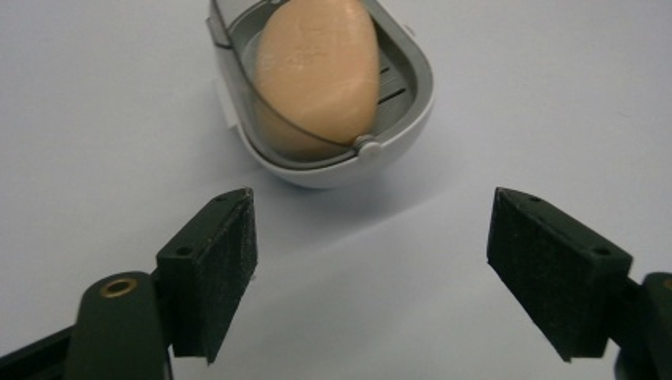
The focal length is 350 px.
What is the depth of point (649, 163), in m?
0.198
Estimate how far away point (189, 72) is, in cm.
21.8
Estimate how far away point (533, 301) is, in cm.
8.2
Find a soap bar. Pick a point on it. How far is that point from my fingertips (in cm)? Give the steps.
Where the fingertips would meet: pixel (365, 212), depth ≈ 11.4 cm
Soap bar: pixel (316, 65), depth ≈ 14.2 cm
Ahead = object depth − fingertip depth = 14.2 − 11.4 = 2.8 cm
Right of the fingertips ≈ -1.8 cm
Down from the fingertips ≈ -5.9 cm
Straight-line distance = √(ahead² + right² + down²) = √(2.8² + (-1.8)² + (-5.9)²) = 6.8 cm
